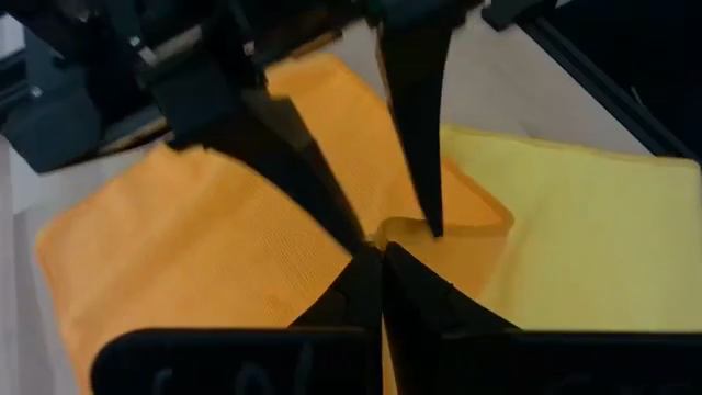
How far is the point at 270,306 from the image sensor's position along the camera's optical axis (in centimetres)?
23.6

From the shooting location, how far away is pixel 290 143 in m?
0.12

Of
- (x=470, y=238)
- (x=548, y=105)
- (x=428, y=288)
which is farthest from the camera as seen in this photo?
(x=548, y=105)

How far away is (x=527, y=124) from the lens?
0.26 meters

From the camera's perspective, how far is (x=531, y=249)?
22.4 cm

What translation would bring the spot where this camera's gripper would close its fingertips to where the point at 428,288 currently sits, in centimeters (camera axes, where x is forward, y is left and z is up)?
(-3.5, -0.5, 0.1)

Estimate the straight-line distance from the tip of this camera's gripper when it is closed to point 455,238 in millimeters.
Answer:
134

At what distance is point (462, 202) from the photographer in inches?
9.48

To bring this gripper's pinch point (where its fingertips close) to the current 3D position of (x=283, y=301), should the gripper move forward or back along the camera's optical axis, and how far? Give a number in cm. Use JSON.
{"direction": "forward", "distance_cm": 12.7}

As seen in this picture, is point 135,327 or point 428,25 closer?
point 428,25

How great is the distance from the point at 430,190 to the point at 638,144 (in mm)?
211

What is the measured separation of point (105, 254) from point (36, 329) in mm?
76

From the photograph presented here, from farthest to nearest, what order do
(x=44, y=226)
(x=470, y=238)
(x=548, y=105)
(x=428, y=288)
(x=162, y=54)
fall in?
1. (x=44, y=226)
2. (x=548, y=105)
3. (x=470, y=238)
4. (x=162, y=54)
5. (x=428, y=288)

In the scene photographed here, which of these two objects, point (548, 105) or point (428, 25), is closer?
point (428, 25)

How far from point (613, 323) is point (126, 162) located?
38.6 cm

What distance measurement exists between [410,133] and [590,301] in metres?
0.17

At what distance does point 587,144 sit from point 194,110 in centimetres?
25.7

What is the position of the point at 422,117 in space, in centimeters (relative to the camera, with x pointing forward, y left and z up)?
(11.2, -2.2, 2.6)

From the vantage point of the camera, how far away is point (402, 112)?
0.11m

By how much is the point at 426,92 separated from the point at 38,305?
34.0cm

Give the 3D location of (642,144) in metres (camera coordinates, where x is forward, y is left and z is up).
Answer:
(0.241, -0.198, 0.039)

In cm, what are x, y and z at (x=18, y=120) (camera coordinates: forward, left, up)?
(9.9, 9.4, 2.3)

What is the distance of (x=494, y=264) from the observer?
224 mm

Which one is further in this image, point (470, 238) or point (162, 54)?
point (470, 238)

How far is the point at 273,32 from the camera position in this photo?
0.11 meters

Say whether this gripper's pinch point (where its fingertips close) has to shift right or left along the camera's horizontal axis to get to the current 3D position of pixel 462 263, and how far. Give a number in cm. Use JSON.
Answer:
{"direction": "right", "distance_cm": 5.9}

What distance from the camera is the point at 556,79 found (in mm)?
273
